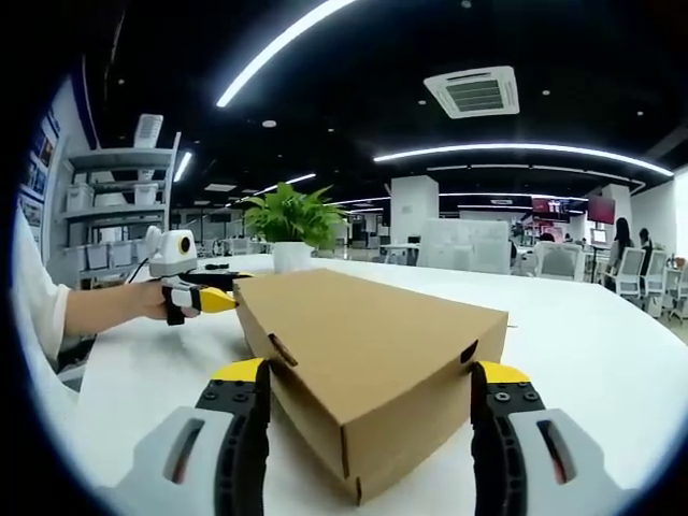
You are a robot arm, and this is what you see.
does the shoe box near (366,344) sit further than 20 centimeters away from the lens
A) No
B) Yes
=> A
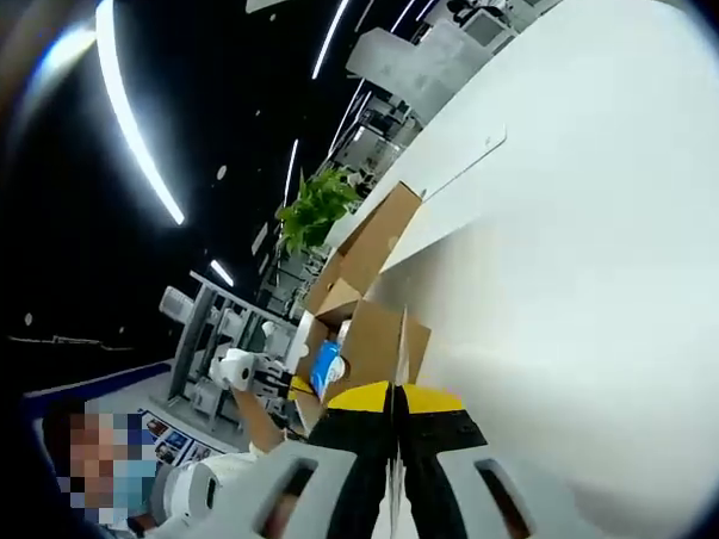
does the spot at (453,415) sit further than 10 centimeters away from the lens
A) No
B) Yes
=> A
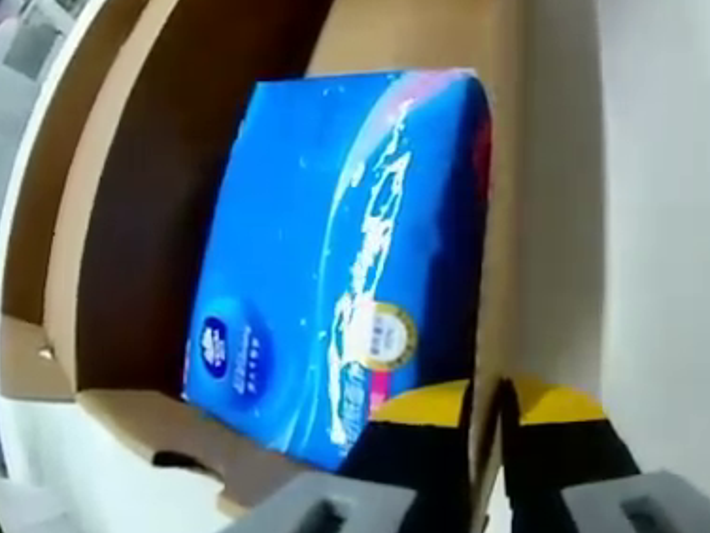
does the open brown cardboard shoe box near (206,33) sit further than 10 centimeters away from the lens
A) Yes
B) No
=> A
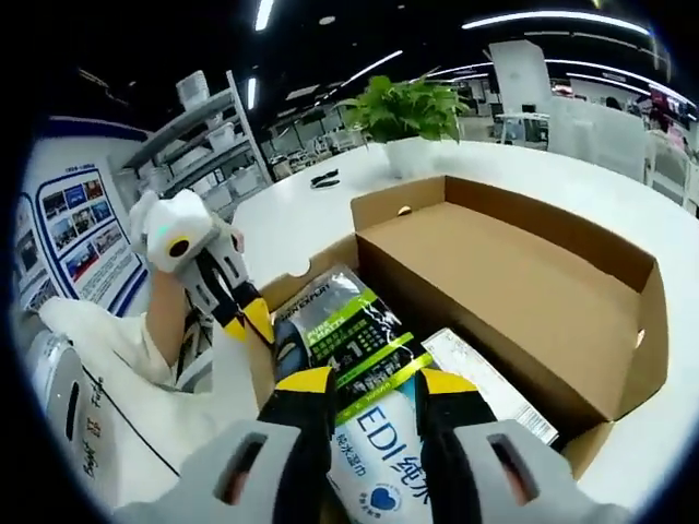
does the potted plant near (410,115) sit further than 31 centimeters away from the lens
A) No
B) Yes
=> B
